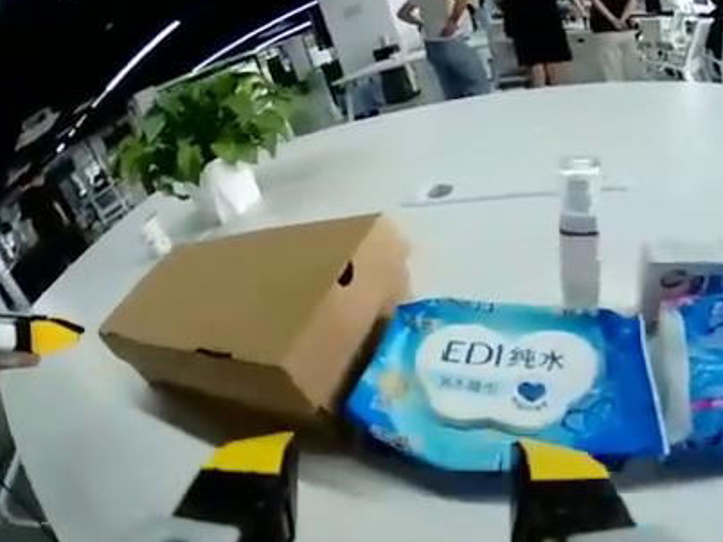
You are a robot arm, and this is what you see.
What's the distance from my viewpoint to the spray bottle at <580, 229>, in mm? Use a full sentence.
The camera sees the spray bottle at <580, 229> at a depth of 203 mm.
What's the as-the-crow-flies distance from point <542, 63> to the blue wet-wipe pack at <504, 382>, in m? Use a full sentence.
The estimated distance from the blue wet-wipe pack at <504, 382> to point <542, 63> is 2.746 m.
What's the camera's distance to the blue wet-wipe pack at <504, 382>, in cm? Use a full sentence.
The distance between the lens and the blue wet-wipe pack at <504, 382> is 19.8 cm.
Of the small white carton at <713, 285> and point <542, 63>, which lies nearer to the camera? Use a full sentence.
Measured from the camera, the closer of the small white carton at <713, 285> and point <542, 63> is the small white carton at <713, 285>.
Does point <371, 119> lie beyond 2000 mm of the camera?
nope
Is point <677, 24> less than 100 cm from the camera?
nope
